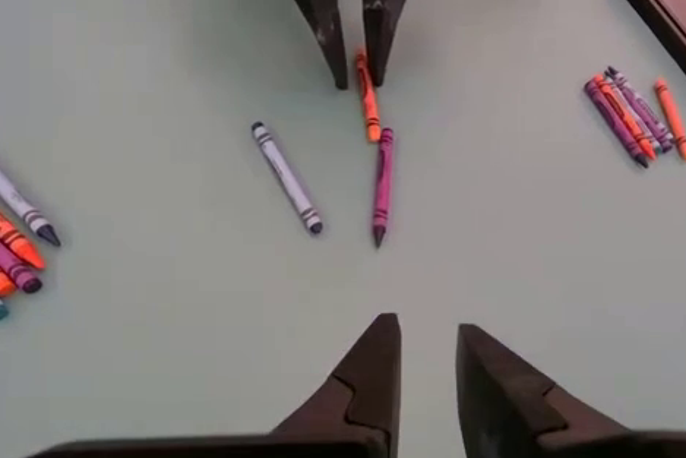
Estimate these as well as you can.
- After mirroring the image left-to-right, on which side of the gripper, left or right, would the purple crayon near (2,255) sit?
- Right.
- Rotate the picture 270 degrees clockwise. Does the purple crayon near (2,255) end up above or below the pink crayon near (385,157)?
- Below.
